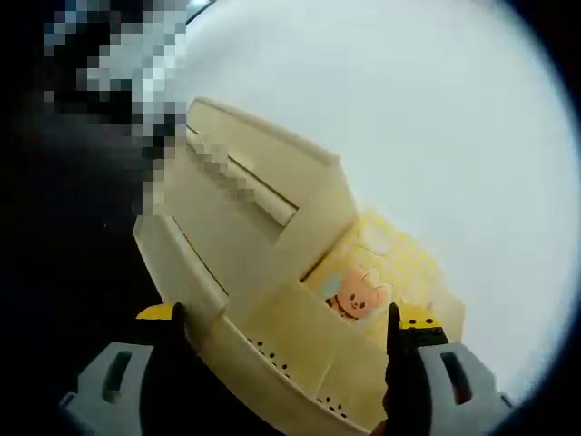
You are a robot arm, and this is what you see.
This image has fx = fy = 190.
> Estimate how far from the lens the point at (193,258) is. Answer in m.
The camera is 0.102 m from the point at (193,258).
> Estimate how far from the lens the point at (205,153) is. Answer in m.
The depth is 0.106 m.
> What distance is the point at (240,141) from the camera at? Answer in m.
0.094 m.
